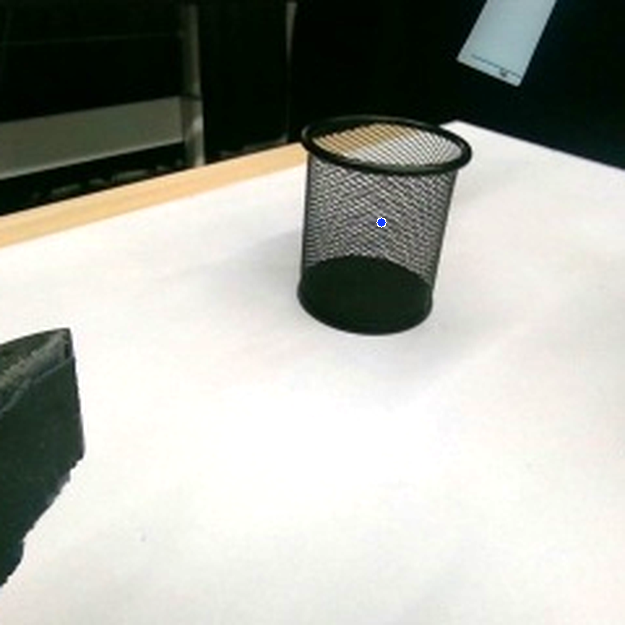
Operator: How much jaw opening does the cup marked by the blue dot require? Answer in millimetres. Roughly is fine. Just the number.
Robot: 76
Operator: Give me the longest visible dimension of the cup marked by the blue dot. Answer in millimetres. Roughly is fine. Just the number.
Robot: 128
